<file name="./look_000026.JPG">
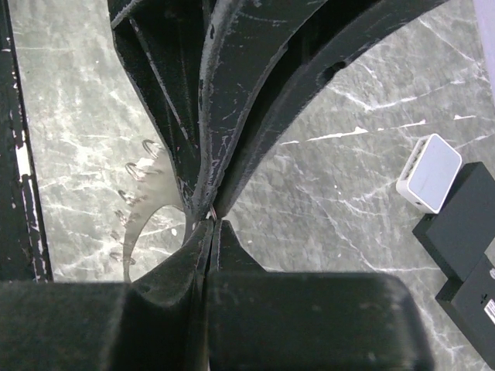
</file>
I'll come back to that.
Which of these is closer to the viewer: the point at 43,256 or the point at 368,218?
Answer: the point at 43,256
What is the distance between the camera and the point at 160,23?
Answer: 10.4 centimetres
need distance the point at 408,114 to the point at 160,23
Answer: 50.3 centimetres
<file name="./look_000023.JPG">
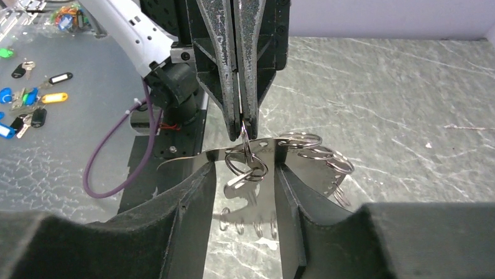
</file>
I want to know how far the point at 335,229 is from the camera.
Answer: 4.2 centimetres
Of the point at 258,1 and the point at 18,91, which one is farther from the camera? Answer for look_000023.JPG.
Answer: the point at 18,91
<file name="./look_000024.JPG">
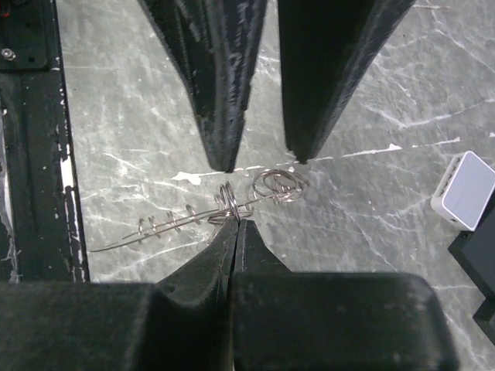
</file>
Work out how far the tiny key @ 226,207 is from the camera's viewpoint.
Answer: 40.9 centimetres
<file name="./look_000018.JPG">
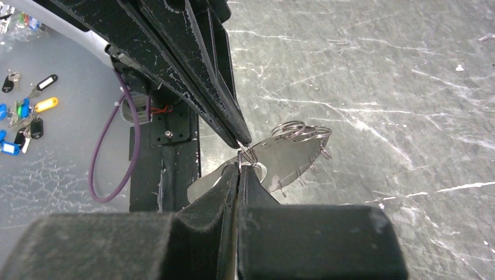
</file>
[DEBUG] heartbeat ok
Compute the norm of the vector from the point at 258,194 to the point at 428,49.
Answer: 46.7 centimetres
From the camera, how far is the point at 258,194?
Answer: 9.5 centimetres
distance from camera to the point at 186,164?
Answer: 41.6 centimetres
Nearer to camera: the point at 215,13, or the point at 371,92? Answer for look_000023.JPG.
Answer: the point at 215,13
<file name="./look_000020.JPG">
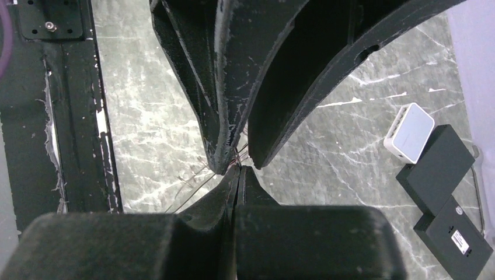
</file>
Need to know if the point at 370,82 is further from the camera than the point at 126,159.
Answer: yep
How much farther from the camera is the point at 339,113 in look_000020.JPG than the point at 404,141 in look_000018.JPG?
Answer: 9.2 centimetres
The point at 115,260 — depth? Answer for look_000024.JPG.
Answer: 37.5 centimetres
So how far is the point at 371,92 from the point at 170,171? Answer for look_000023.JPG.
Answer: 44.7 centimetres
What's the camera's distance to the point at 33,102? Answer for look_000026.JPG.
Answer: 34.7 centimetres
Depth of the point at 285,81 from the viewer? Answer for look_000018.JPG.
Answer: 44.3 centimetres
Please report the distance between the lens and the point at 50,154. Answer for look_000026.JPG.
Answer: 34.9 centimetres
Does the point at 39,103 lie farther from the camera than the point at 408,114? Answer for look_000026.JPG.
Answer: nope
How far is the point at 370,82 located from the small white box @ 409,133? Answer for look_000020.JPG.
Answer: 12.2 centimetres
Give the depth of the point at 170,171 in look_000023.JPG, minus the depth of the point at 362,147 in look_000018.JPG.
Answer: 10.1 centimetres
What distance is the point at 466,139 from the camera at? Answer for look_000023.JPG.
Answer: 51.0 centimetres
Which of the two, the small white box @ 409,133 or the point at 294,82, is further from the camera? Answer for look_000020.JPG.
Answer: the small white box @ 409,133
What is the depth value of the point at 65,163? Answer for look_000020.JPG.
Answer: 33.6 centimetres
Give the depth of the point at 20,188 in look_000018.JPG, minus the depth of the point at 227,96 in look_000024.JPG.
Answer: 37.0 centimetres
